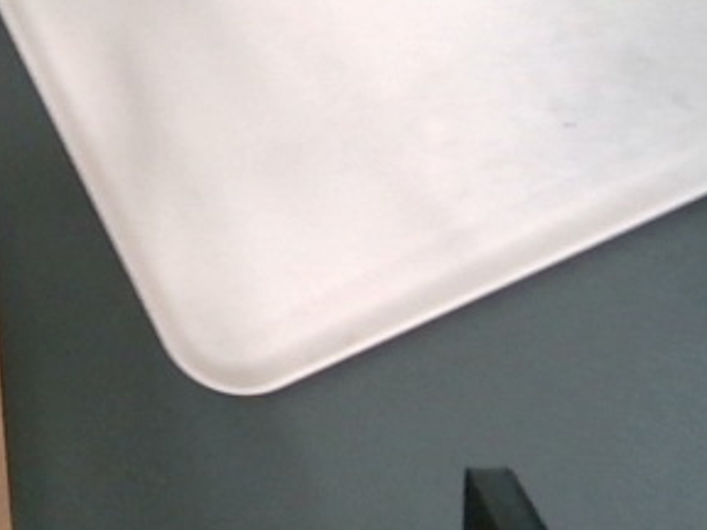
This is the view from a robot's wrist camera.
<question>In this picture, how far from the camera is the surface at x=651, y=489?
(A) 133.8 cm
(B) 39.0 cm
(C) 247.7 cm
(D) 72.3 cm</question>
<answer>B</answer>
<question>Find the distance between the surface at x=695, y=450 and the camera.
(A) 84.8 cm
(B) 186.0 cm
(C) 38.6 cm</question>
<answer>C</answer>
<question>How far into the scene is the surface at x=20, y=293, counting from the camera?
(A) 21.7 cm
(B) 40.3 cm
(C) 74.8 cm
(D) 11.7 cm</question>
<answer>B</answer>
<question>Estimate the distance between the camera and the surface at x=114, y=246.
(A) 71.2 cm
(B) 39.5 cm</question>
<answer>B</answer>
<question>What is the distance between the camera and the surface at x=106, y=65?
(A) 54.8 cm
(B) 38.3 cm
(C) 26.7 cm</question>
<answer>B</answer>
